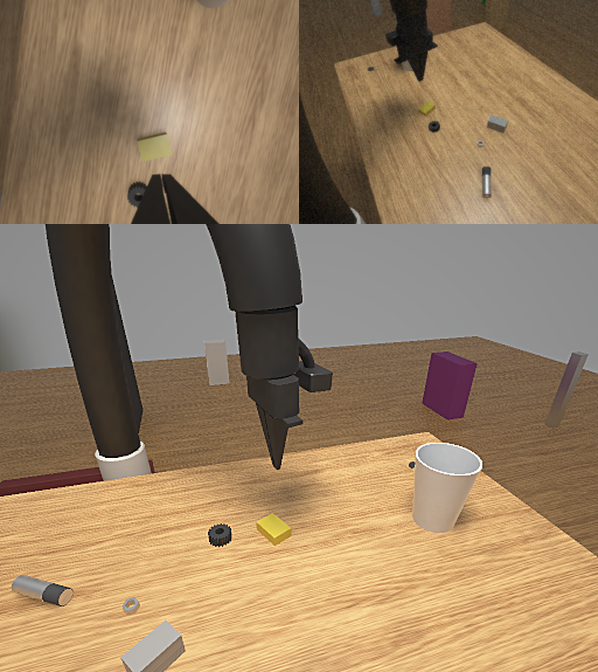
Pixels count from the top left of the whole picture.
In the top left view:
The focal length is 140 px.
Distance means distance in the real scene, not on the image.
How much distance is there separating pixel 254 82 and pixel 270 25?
0.283ft

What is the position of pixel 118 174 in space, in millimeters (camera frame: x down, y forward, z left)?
(97, 216, 49)

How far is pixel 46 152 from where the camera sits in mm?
210

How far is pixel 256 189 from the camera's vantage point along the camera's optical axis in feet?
0.74

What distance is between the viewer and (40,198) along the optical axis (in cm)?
21.4

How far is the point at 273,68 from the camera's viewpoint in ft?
0.71

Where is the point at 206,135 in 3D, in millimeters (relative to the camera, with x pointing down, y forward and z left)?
(37, 219, -89)

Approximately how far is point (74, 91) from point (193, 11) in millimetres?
211

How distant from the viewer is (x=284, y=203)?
230 mm

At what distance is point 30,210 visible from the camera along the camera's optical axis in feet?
0.70

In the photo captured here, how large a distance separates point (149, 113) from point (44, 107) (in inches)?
6.21

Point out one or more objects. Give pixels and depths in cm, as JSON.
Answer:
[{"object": "block", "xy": [154, 147], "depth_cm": 20.1}, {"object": "gear", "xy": [134, 190], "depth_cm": 20.4}]

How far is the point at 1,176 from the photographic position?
1.13 m

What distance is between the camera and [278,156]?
0.739 ft
